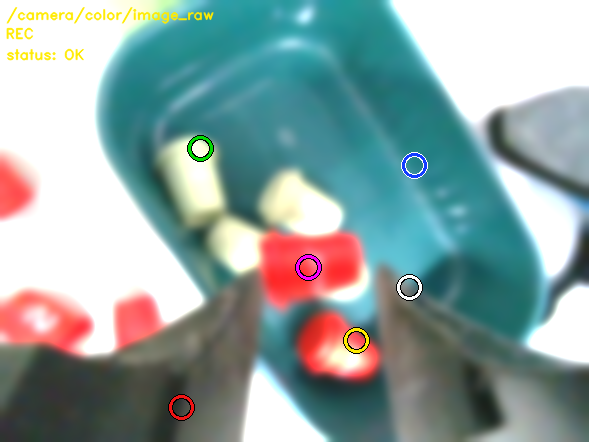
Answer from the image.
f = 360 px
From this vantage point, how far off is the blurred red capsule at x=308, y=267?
roughly 14.0 cm

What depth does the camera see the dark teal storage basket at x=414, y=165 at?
roughly 24.4 cm

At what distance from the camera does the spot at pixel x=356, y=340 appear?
roughly 21.7 cm

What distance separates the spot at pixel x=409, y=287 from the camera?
roughly 11.4 cm

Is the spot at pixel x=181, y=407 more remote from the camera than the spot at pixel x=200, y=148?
no

